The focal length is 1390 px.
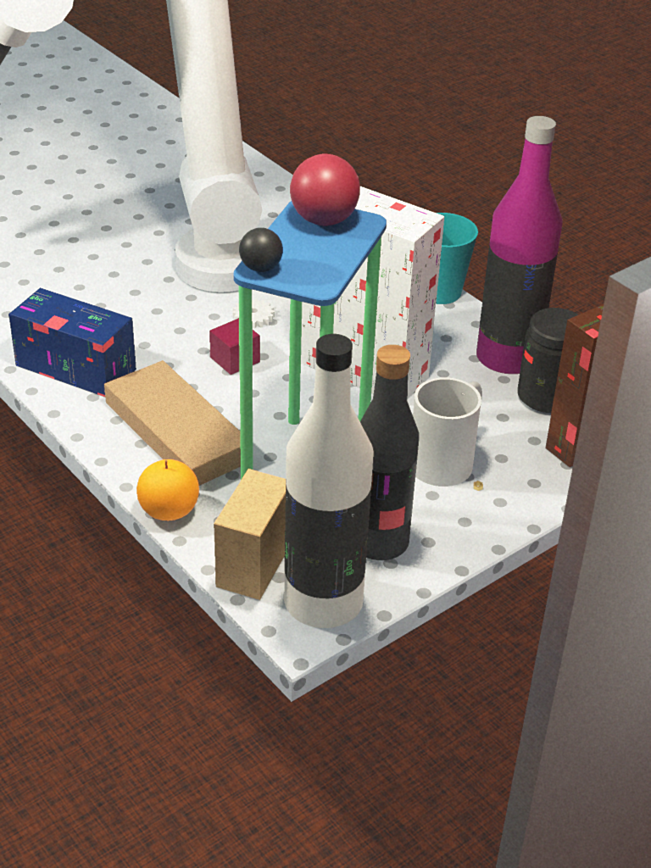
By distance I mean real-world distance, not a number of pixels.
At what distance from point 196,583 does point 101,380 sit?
1.019 ft

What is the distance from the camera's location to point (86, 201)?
1878mm

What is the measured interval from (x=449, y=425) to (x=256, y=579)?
0.259 m

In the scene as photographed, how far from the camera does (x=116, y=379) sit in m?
1.534

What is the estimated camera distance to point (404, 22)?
4.440 meters

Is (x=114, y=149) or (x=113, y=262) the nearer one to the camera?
(x=113, y=262)

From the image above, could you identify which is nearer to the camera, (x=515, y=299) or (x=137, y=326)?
(x=515, y=299)

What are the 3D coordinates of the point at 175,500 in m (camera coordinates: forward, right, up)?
(1.368, -0.148, -0.066)

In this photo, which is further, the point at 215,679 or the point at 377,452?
the point at 215,679

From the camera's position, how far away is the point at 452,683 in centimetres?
235.5

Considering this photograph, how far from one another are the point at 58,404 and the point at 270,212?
0.479 metres

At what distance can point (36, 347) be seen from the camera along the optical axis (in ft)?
5.105

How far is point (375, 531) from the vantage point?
1.345 m

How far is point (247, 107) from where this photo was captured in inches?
155.78

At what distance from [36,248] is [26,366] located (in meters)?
0.259

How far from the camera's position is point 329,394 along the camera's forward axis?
1.150m

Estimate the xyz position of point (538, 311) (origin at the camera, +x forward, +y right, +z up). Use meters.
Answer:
(1.526, 0.235, 0.135)
